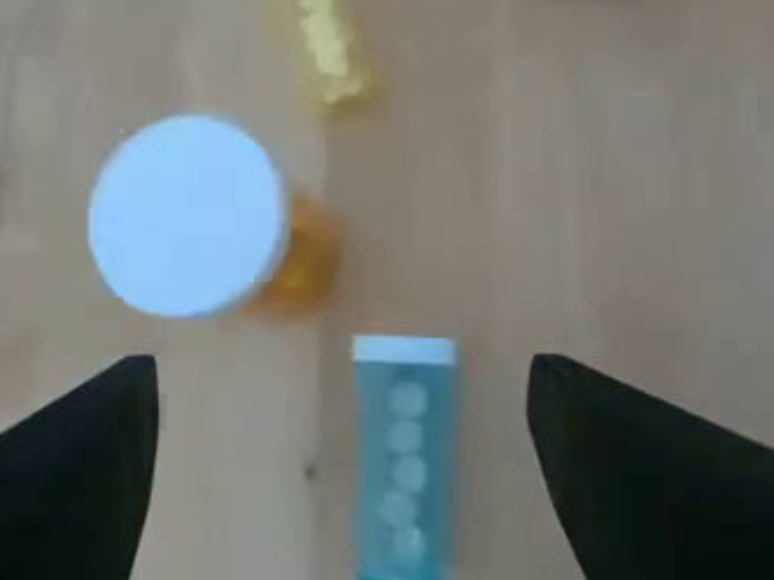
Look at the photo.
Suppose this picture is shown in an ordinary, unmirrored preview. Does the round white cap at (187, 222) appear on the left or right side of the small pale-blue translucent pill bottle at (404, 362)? left
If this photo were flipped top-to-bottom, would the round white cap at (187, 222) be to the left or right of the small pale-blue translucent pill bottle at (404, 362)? left
